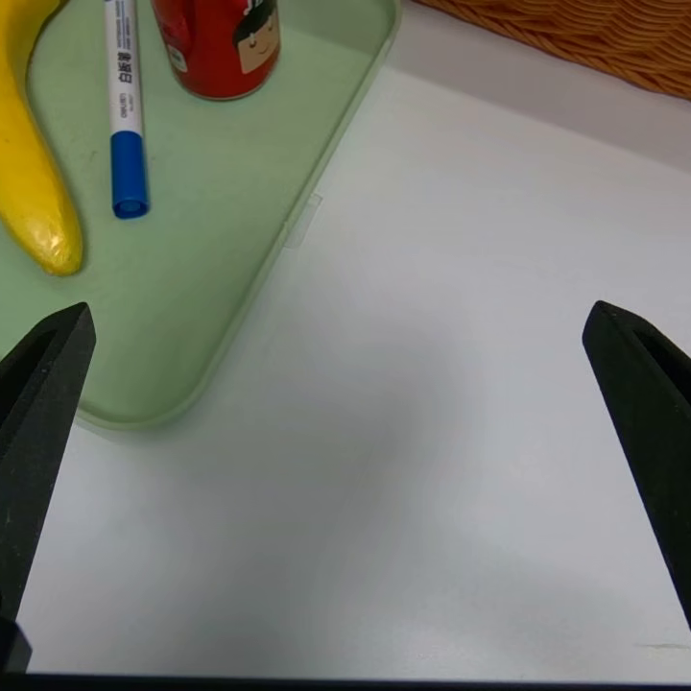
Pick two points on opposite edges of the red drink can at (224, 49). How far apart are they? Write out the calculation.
Physical size ~ 5.2 cm
Endpoints: (167, 49), (278, 49)
Size in pixels = 278 - 167 = 111 px
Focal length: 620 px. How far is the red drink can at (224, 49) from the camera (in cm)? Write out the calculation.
Distance = focal length * physical size / size in pixels = 620 * 5.2 / 111 = 29.0 cm
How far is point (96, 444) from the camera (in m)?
0.257
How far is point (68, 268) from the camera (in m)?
0.265
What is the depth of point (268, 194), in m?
0.292
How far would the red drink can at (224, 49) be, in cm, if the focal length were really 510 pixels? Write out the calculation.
Distance = focal length * physical size / size in pixels = 510 * 5.2 / 111 = 23.9 cm
